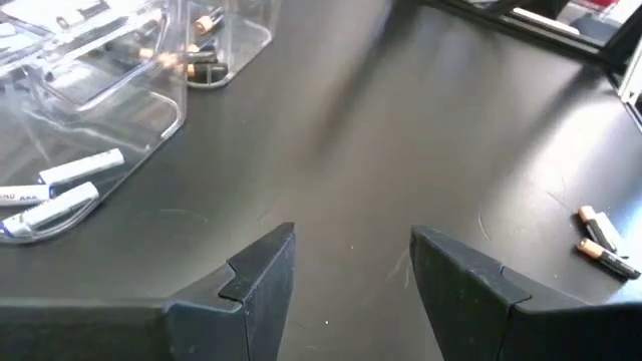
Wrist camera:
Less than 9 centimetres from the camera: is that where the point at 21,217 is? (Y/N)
N.
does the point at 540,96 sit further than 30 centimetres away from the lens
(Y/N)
Y.
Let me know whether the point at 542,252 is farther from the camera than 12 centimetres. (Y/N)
Y.
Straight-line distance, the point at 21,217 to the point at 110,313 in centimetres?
19.7 centimetres.
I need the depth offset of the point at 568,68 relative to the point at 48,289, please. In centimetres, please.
37.0 centimetres.
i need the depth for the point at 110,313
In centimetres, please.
3.5 centimetres.
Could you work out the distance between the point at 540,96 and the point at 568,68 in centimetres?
16.5 centimetres.
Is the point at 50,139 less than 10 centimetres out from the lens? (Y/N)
N.
